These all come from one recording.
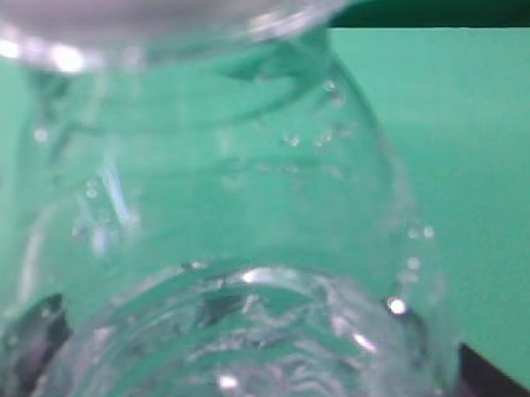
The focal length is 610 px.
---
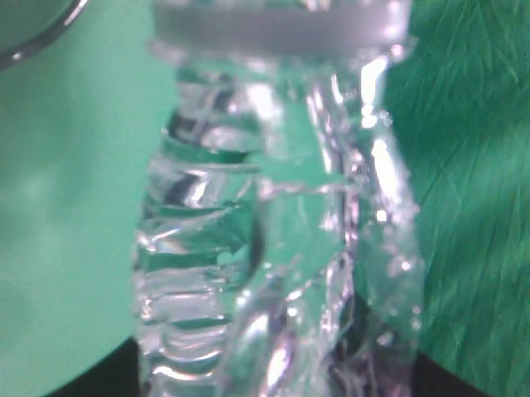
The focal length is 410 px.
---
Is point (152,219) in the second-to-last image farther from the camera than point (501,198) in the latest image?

nope

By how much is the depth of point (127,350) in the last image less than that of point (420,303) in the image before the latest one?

152 millimetres

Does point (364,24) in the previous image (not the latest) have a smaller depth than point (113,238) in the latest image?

nope

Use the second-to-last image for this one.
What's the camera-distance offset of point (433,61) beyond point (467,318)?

160 millimetres

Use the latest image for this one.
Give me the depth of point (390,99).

470 millimetres

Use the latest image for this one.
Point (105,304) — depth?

207 millimetres

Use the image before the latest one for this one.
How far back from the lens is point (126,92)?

391 millimetres

